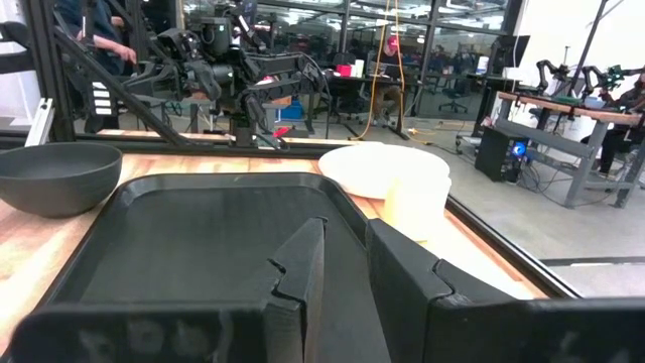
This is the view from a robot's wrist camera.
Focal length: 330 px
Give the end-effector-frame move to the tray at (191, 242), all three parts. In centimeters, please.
17.2 centimeters to the left, 15.9 centimeters down and 26.1 centimeters forward, gripper frame.
